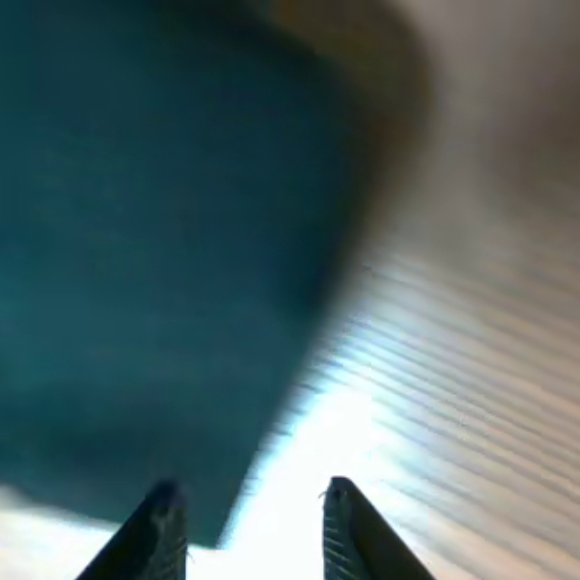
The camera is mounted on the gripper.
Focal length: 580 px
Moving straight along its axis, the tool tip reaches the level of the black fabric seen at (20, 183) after 11.5 cm.
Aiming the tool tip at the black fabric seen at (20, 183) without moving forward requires 7.6 cm to the left and 3.3 cm up.
